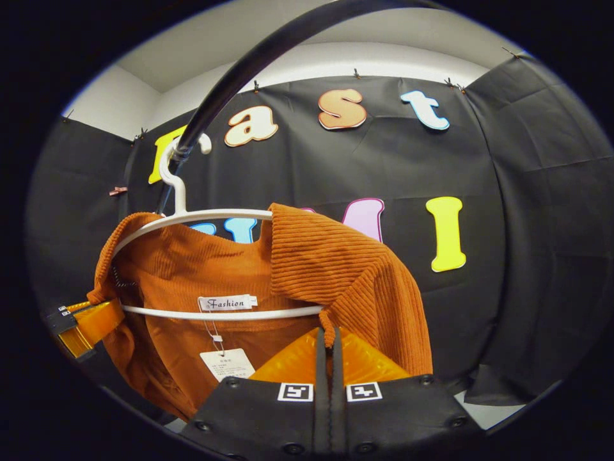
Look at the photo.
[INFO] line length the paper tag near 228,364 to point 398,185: 0.717 m
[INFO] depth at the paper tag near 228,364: 0.154 m
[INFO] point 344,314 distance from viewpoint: 0.126 m
